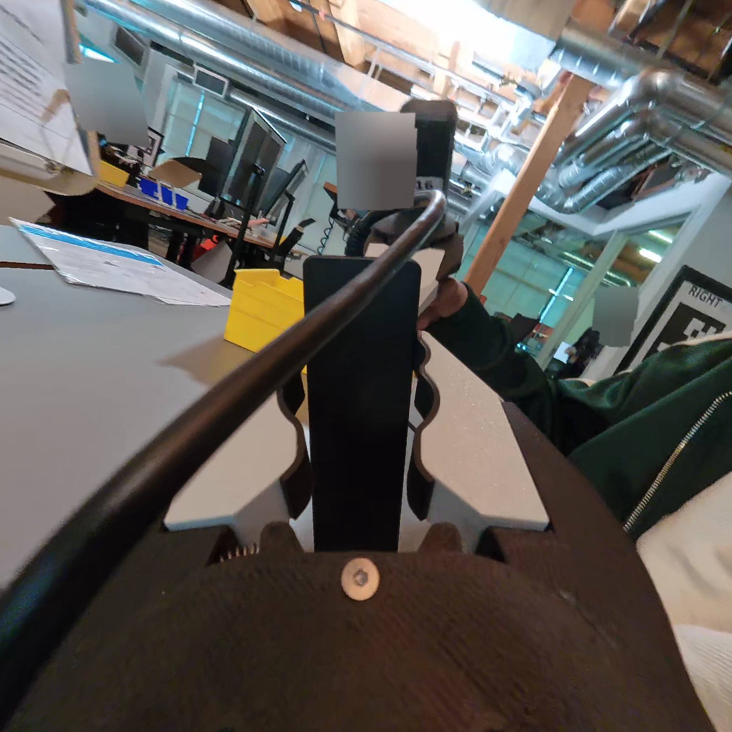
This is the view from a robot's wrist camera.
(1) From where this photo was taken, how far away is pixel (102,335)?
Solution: approx. 0.34 meters
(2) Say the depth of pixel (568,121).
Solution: approx. 2.47 meters
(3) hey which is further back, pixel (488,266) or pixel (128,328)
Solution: pixel (488,266)
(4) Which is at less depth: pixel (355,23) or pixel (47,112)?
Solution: pixel (47,112)
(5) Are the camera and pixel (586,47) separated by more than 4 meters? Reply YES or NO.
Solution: NO
